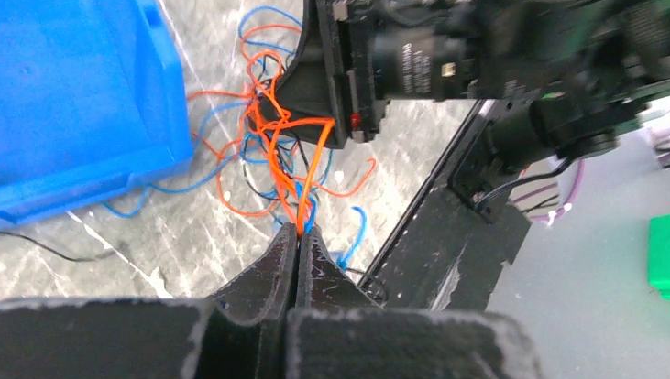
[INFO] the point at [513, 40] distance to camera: 18.0 cm
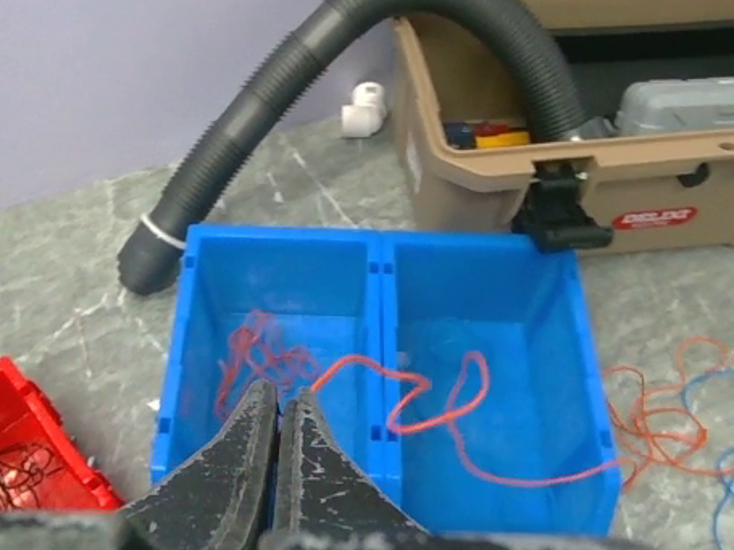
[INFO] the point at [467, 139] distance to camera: 75.5 cm
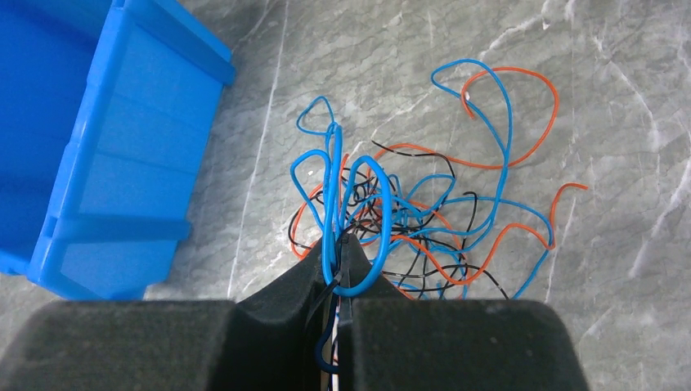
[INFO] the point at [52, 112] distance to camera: 30.6 cm
